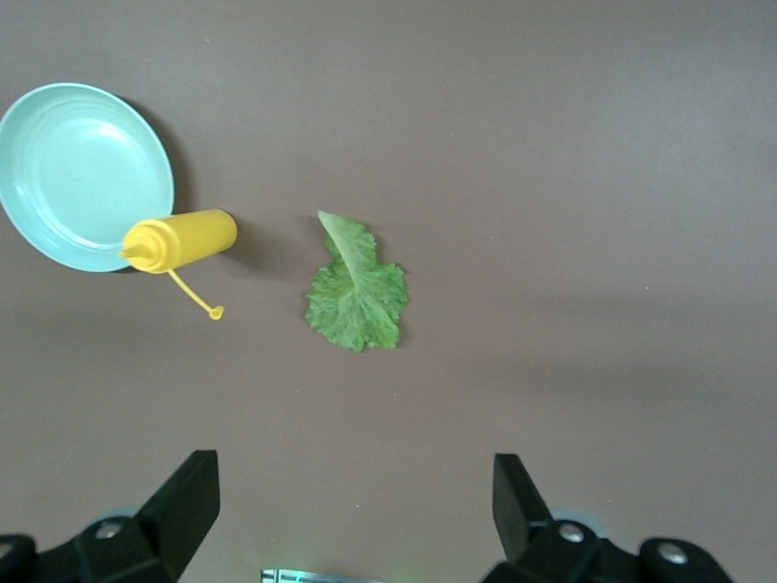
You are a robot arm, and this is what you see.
After rotating this photo by 360 degrees, is the yellow mustard bottle located at x=182, y=239 to the left or right of the green lettuce leaf? left
A mislabeled point sits on the yellow mustard bottle located at x=182, y=239 although it was supposed to mark the green lettuce leaf. Is the mistake an offset to the right or left? left
